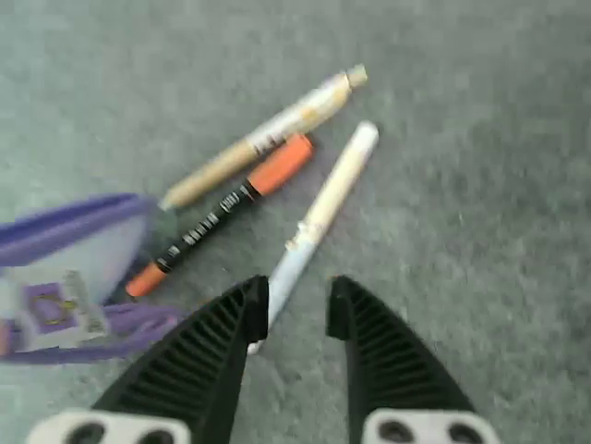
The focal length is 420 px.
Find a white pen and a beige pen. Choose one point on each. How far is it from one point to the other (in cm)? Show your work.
White pen: pixel (323, 208), depth ≈ 23.5 cm
Beige pen: pixel (268, 134), depth ≈ 24.9 cm
Offset in the image plane ≈ 5.5 cm
Depth offset = 24.9 − 23.5 = 1.4 cm
Distance = √(offset in the image plane² + depth offset²) = √(5.5² + 1.4²) = 5.7 cm
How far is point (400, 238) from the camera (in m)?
0.223
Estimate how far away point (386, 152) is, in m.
0.231
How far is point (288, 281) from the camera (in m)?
0.237
